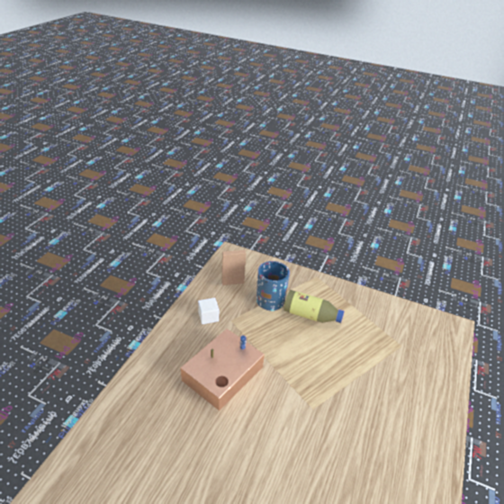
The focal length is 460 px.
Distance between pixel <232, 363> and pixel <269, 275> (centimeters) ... 26.6 cm
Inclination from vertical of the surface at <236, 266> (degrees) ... 0 deg
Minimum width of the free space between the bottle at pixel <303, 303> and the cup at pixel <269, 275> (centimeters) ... 0.6 cm
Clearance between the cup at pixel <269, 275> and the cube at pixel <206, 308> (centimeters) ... 10.2 cm
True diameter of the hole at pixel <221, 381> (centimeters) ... 2.6 cm
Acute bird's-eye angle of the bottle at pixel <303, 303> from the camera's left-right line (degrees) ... 21 deg
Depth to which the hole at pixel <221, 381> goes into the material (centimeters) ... 2.6 cm
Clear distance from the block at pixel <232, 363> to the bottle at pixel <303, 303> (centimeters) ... 14.6 cm
